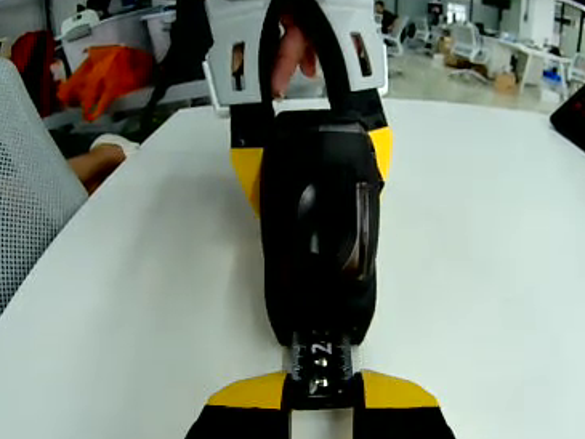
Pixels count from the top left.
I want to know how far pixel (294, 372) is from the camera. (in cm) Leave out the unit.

12

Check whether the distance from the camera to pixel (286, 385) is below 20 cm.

yes

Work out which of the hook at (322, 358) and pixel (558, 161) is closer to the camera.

hook at (322, 358)

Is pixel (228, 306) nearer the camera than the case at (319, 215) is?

no

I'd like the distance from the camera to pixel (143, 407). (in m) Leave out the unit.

0.12

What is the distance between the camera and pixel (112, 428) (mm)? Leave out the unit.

108

